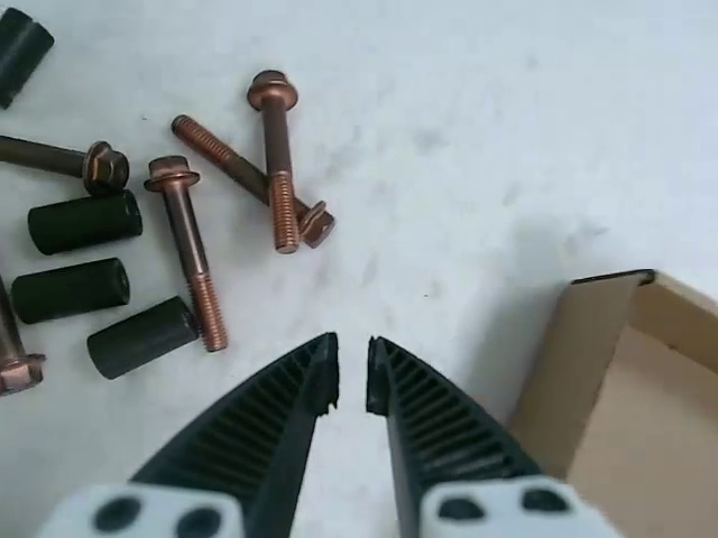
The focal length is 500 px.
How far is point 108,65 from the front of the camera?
20.6cm

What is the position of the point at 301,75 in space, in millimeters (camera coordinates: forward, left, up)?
(224, 30, 85)

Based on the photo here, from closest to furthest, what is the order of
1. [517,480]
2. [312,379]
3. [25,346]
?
1. [517,480]
2. [312,379]
3. [25,346]

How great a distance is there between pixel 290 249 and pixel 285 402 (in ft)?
0.32

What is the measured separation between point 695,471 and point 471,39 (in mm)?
227

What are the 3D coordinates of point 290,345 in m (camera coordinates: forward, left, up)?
(0.205, 0.032, -0.031)

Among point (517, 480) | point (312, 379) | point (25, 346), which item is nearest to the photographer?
point (517, 480)

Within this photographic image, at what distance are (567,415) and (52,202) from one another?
0.683ft

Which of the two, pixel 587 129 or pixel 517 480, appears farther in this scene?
pixel 587 129

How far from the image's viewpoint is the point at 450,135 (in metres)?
0.23

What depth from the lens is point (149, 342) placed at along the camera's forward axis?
187 millimetres

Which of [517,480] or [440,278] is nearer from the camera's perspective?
[517,480]

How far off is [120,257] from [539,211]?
0.596 ft

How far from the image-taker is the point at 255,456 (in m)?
0.09

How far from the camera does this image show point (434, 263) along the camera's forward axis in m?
0.22

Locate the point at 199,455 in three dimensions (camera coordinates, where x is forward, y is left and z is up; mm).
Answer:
(87, 29, -32)

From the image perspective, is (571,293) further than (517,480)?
Yes

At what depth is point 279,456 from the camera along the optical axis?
0.09 meters

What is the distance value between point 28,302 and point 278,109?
117 mm

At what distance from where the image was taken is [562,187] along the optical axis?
241 millimetres

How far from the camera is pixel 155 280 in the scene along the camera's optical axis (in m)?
0.20

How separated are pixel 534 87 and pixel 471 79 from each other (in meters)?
0.03

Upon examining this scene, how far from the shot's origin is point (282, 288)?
0.21 metres
